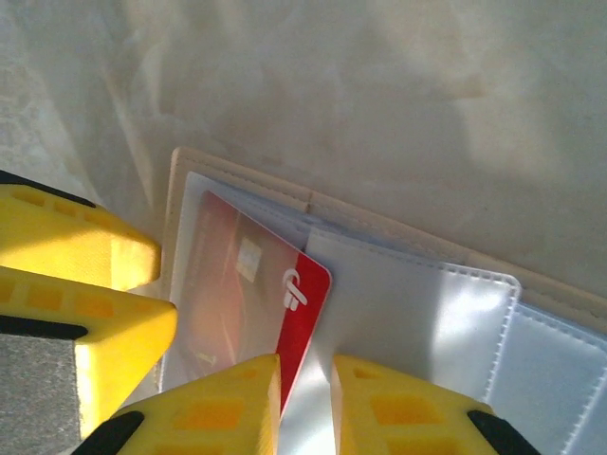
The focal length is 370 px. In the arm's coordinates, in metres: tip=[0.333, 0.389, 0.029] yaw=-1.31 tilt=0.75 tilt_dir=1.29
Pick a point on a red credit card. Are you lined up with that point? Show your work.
Red credit card: pixel (253, 296)
Where the gripper would land if it went straight down: (314, 367)
Error right in the image ≈ -0.024 m
Error up in the image ≈ 0.016 m
Image right, in the arm's axes = (cos(yaw), sin(yaw)) = (cos(-1.31), sin(-1.31)) = (0.258, -0.966)
Image up, in the arm's axes = (-sin(yaw), cos(yaw)) = (0.966, 0.258)
Move = error right × image right + error up × image up = -0.024 × (0.258, -0.966) + 0.016 × (0.966, 0.258) = (0.009, 0.027) m
New position = tip + move = (0.333, 0.389) + (0.009, 0.027) = (0.342, 0.416) m
Distance to move = √(0.009² + 0.027²) = 0.028 m
Lined up (within 0.02 m)? 0.028 ≥ 0.02, so no
